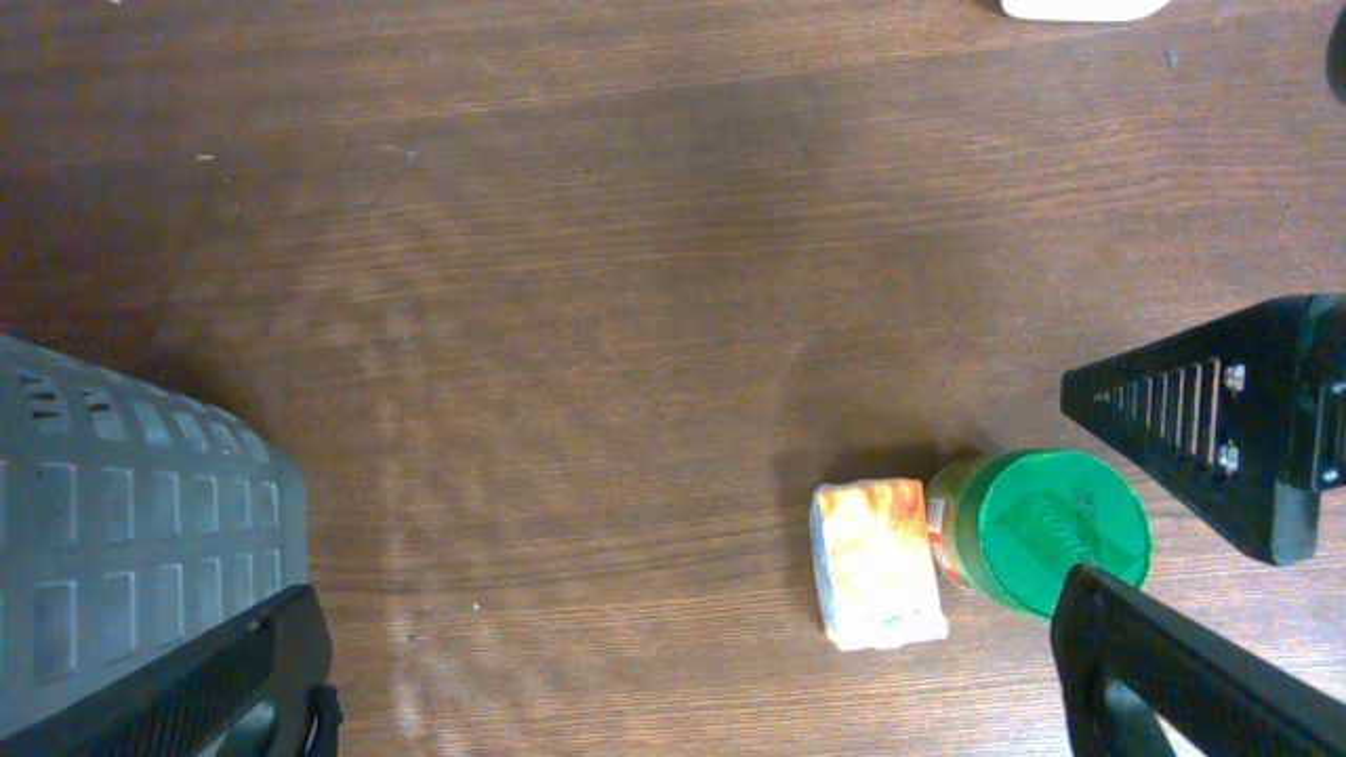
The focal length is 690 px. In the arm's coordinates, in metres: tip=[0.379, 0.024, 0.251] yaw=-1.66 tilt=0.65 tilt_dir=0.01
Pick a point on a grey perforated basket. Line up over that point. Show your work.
Grey perforated basket: at (152, 497)
Spot straight below the gripper: (710, 542)
Error right in the image ≈ -0.195 m
Error up in the image ≈ 0.019 m
Image right, in the arm's axes = (cos(yaw), sin(yaw)) = (cos(-1.66), sin(-1.66)) = (-0.089, -0.996)
Image up, in the arm's axes = (-sin(yaw), cos(yaw)) = (0.996, -0.089)
Move = error right · image right + error up · image up = -0.195 · (-0.089, -0.996) + 0.019 · (0.996, -0.089) = (0.036, 0.193) m
Goal = tip + move = (0.379, 0.024) + (0.036, 0.193) = (0.415, 0.217) m
Length of the move = √(0.036² + 0.193²) = 0.196 m
Lined up already (within 0.02 m)? 0.196 ≥ 0.02, so no
